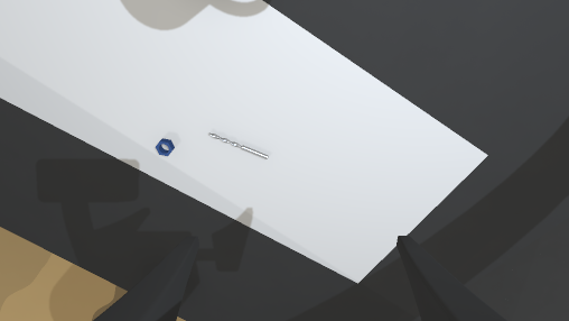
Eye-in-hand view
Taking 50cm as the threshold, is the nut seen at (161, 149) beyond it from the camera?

No

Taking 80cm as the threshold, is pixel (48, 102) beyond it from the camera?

No

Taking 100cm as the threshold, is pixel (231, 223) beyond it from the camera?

No

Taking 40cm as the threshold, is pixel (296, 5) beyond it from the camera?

No

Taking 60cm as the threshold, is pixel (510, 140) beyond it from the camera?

No

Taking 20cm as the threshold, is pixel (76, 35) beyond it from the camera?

Yes

